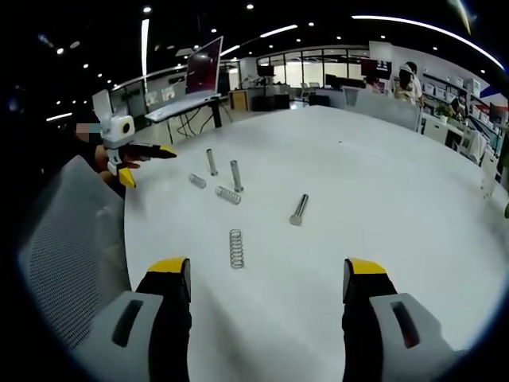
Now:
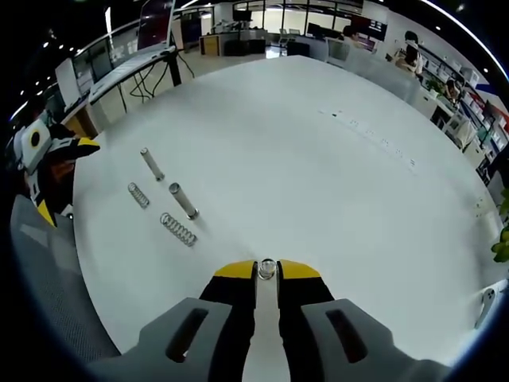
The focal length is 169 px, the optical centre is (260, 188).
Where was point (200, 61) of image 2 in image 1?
[231, 114]
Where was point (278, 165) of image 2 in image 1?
[297, 168]
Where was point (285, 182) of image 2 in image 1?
[301, 175]
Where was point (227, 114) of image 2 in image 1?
[262, 144]
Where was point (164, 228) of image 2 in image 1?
[217, 196]
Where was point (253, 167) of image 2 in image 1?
[280, 168]
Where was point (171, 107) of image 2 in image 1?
[218, 139]
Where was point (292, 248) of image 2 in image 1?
[306, 204]
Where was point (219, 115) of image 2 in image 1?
[256, 144]
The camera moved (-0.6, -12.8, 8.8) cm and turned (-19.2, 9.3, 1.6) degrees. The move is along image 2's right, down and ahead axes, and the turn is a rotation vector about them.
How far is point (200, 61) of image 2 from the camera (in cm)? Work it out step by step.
Same point in image 1: (231, 114)
Lens distortion: too large to triangulate
Depth by eye ≈ 327.0 cm
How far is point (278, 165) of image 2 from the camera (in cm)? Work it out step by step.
Same point in image 1: (297, 168)
Lens distortion: small
With the camera's turn undone = (297, 168) rotated by (19.2, -9.3, -1.6) degrees = (270, 106)
Shift in y = 106 − 165 = -59 px
Pixels from centre = 106 − 188 = -82 px
Depth = (focal length × move down − pixels from centre × move ahead) ÷ shift = (169 × (-12.8) − (-82) × 8.8) ÷ (-59) = (-2163.2 − (-721.6)) ÷ (-59) = -1441.6 ÷ (-59) = 24.4 cm
